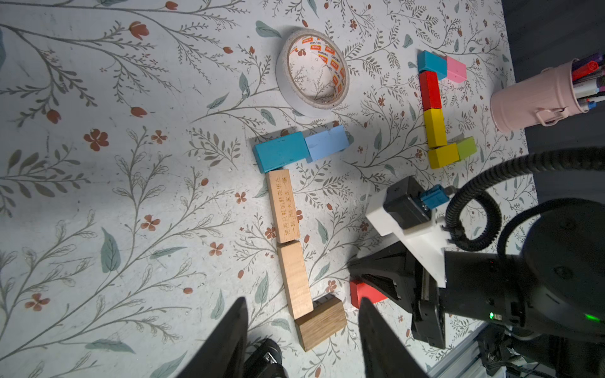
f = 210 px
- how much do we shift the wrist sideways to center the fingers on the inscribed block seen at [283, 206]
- left: 2.0 cm
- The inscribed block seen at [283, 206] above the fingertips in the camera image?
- yes
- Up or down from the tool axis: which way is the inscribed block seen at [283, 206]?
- down
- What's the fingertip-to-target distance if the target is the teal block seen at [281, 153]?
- 16.6 cm
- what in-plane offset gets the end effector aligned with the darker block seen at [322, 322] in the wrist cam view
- right: 2.3 cm, down: 14.7 cm
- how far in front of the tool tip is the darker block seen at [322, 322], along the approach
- 8.8 cm
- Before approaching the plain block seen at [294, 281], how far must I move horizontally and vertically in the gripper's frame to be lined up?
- left: 0.8 cm, down: 10.1 cm
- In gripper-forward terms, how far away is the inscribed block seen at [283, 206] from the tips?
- 13.8 cm
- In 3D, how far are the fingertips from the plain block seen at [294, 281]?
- 14.4 cm
